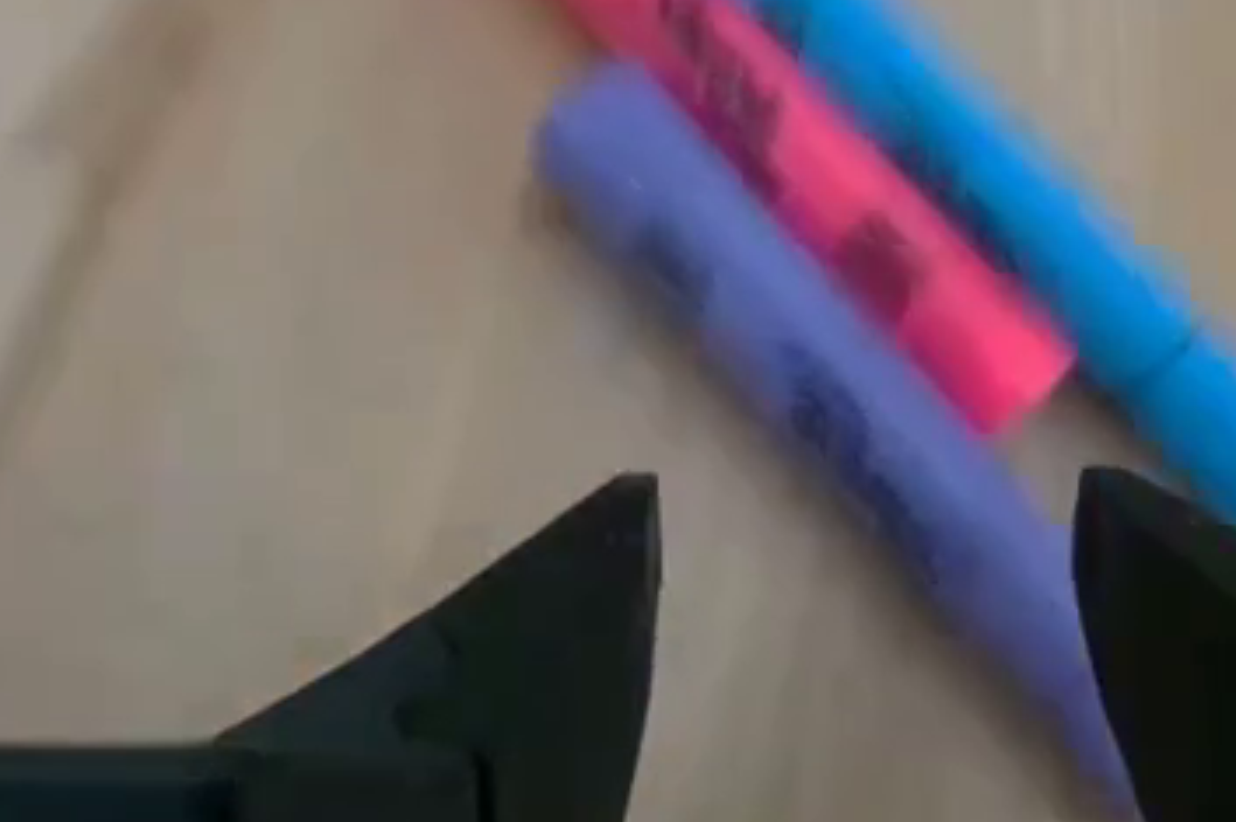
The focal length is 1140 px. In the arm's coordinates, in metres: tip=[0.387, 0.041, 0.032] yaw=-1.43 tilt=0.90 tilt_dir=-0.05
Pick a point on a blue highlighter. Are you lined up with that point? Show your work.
Blue highlighter: at (1003, 194)
Spot straight below the gripper: (769, 600)
Gap right in the image ~ 0.028 m
Gap up in the image ~ 0.052 m
Image right, in the arm's axes = (cos(yaw), sin(yaw)) = (cos(-1.43), sin(-1.43)) = (0.140, -0.990)
Image up, in the arm's axes = (-sin(yaw), cos(yaw)) = (0.990, 0.140)
Move = gap right * image right + gap up * image up = 0.028 * (0.140, -0.990) + 0.052 * (0.990, 0.140) = (0.055, -0.020) m
Target = tip + move = (0.387, 0.041) + (0.055, -0.020) = (0.442, 0.021) m
Length of the move = sqrt(0.055**2 + (-0.020)**2) = 0.059 m
Lined up (within 0.02 m)? 0.059 >= 0.02, so no
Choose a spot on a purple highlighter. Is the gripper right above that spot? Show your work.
Purple highlighter: at (814, 417)
Spot straight below the gripper: (769, 600)
Gap right in the image ~ 0.002 m
Gap up in the image ~ 0.018 m
Image right, in the arm's axes = (cos(yaw), sin(yaw)) = (cos(-1.43), sin(-1.43)) = (0.140, -0.990)
Image up, in the arm's axes = (-sin(yaw), cos(yaw)) = (0.990, 0.140)
Move = gap right * image right + gap up * image up = 0.002 * (0.140, -0.990) + 0.018 * (0.990, 0.140) = (0.018, 0.001) m
Target = tip + move = (0.387, 0.041) + (0.018, 0.001) = (0.405, 0.042) m
Length of the move = sqrt(0.018**2 + 0.001**2) = 0.018 m
Lined up (within 0.02 m)? 0.018 < 0.02, so yes
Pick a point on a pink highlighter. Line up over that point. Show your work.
Pink highlighter: at (744, 85)
Spot straight below the gripper: (769, 600)
Gap right in the image ~ -0.009 m
Gap up in the image ~ 0.061 m
Image right, in the arm's axes = (cos(yaw), sin(yaw)) = (cos(-1.43), sin(-1.43)) = (0.140, -0.990)
Image up, in the arm's axes = (-sin(yaw), cos(yaw)) = (0.990, 0.140)
Move = gap right * image right + gap up * image up = -0.009 * (0.140, -0.990) + 0.061 * (0.990, 0.140) = (0.059, 0.017) m
Target = tip + move = (0.387, 0.041) + (0.059, 0.017) = (0.446, 0.058) m
Length of the move = sqrt(0.059**2 + 0.017**2) = 0.061 m
Lined up to begin with (within 0.02 m)? 0.061 >= 0.02, so no
